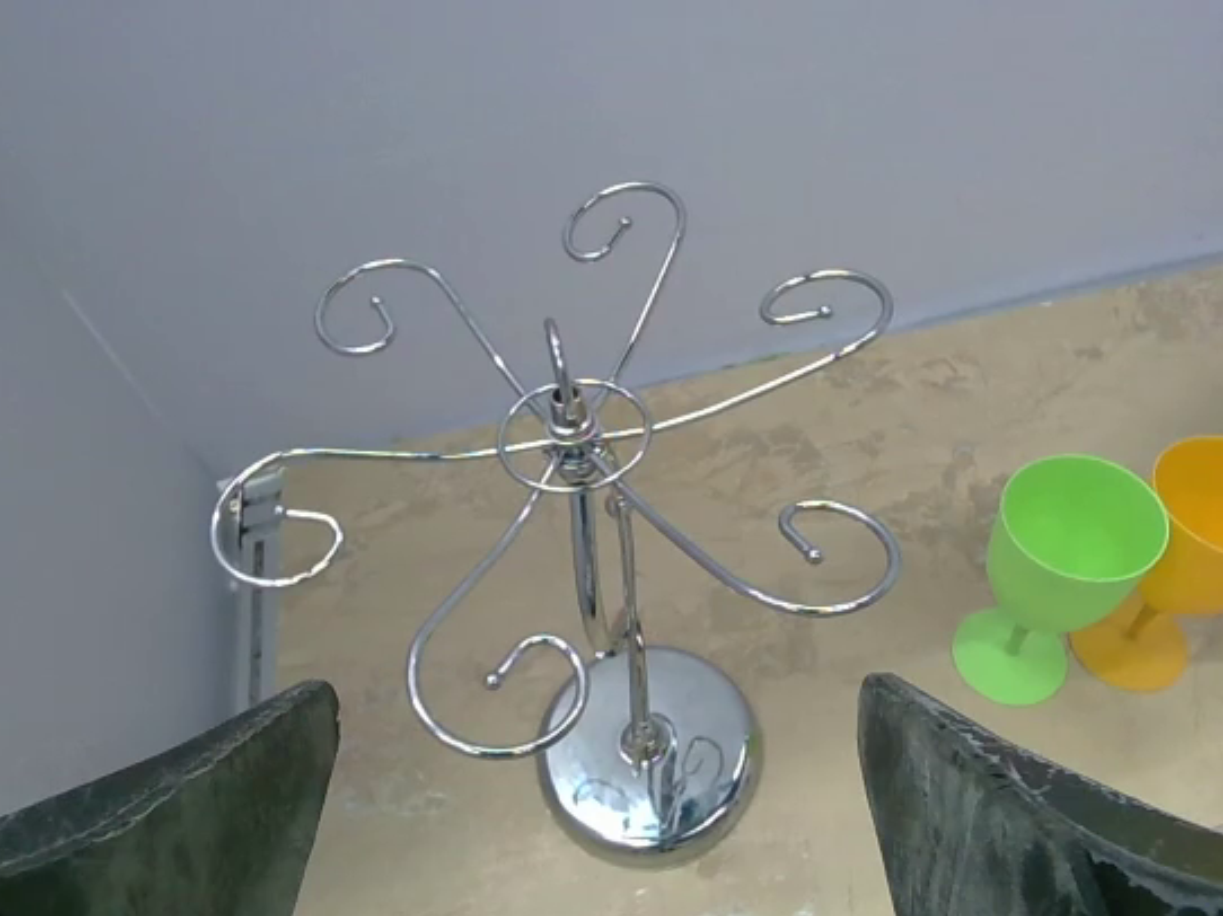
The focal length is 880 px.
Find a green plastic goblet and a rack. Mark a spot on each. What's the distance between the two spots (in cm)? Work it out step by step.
Green plastic goblet: pixel (1079, 531), depth ~ 51.4 cm
Rack: pixel (644, 745), depth ~ 56.9 cm
Offset across the image ~ 29.1 cm
Depth offset = 56.9 - 51.4 = 5.5 cm
Straight-line distance = sqrt(offset across the image**2 + depth offset**2) = sqrt(29.1**2 + 5.5**2) = 29.6 cm
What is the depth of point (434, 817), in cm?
57.8
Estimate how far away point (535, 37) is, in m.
0.549
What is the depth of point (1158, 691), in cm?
57.7
